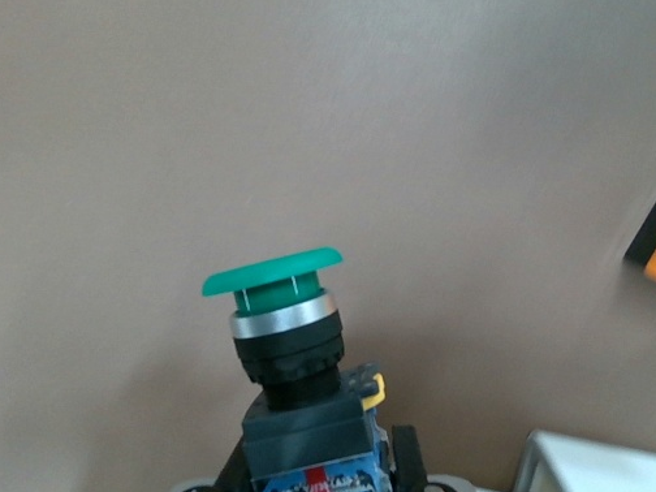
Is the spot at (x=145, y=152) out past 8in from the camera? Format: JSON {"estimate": true}
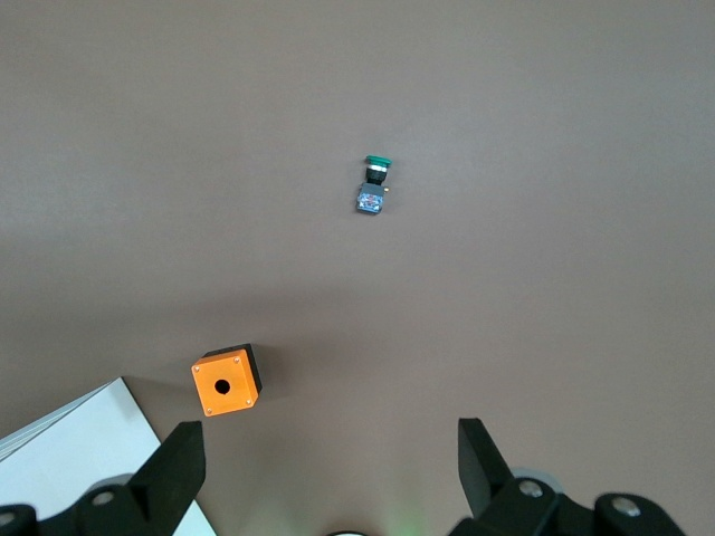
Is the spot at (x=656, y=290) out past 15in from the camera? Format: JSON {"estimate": true}
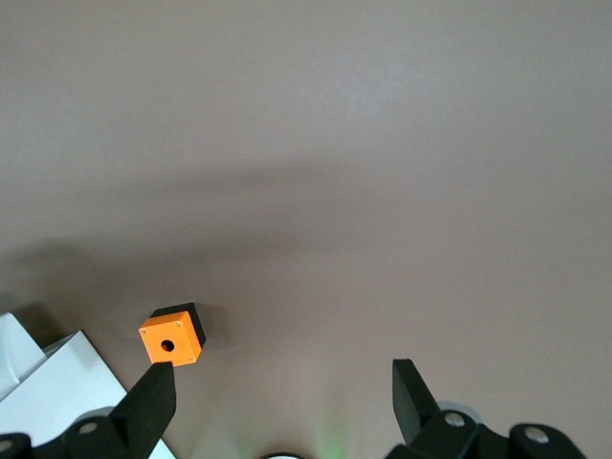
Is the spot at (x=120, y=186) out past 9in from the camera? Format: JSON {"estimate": true}
